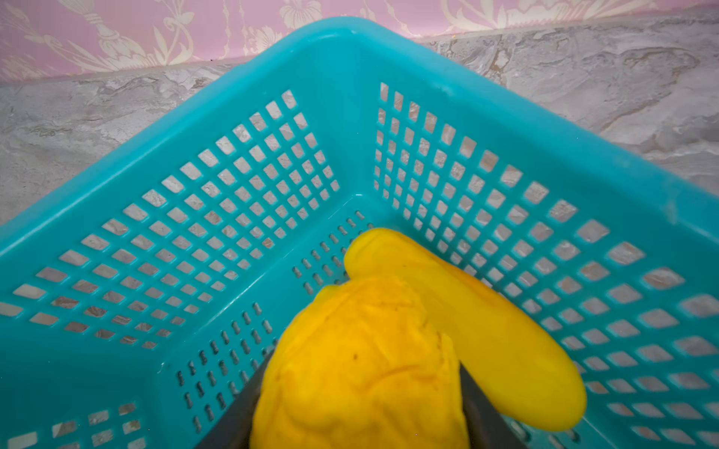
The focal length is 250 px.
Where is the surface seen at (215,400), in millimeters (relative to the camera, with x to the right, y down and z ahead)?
(-94, 110, 165)

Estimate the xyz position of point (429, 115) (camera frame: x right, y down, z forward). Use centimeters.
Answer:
(3.6, -4.9, 12.7)

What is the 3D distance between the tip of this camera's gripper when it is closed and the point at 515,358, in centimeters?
7.2

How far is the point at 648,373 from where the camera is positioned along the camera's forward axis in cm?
10.0

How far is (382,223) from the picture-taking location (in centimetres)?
20.4

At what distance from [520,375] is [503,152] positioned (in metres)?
0.090

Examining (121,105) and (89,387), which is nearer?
(89,387)

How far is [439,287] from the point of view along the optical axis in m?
0.130

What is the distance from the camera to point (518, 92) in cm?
23.8

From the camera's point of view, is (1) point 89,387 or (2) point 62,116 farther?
(2) point 62,116

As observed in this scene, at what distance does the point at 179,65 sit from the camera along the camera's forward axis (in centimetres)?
35.9

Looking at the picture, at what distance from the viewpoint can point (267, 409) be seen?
0.199 feet

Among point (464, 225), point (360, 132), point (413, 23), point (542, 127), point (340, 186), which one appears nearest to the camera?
point (542, 127)

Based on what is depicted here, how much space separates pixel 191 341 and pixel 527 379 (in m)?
0.212

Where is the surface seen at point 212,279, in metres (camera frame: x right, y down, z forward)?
(-0.102, 0.038, 0.175)

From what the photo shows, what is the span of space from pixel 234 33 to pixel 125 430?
1.326 feet

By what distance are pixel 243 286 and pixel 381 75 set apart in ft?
0.555

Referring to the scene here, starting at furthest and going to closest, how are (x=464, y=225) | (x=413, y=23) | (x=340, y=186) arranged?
(x=413, y=23) > (x=340, y=186) > (x=464, y=225)

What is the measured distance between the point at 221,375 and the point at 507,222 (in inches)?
7.76

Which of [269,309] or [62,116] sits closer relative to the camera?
[269,309]

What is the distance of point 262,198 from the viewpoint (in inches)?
6.65

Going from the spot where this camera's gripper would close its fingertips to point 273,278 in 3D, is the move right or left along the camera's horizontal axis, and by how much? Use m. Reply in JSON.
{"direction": "left", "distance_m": 0.068}

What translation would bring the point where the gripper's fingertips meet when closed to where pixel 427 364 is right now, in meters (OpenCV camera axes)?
(0.017, -0.015, -0.029)

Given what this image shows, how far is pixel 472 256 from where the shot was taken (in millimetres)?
148

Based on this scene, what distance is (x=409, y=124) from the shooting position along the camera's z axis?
5.45 inches

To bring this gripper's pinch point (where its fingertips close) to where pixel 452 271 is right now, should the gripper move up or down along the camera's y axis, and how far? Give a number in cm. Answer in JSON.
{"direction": "up", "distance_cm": 2.5}

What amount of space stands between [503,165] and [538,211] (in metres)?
0.022
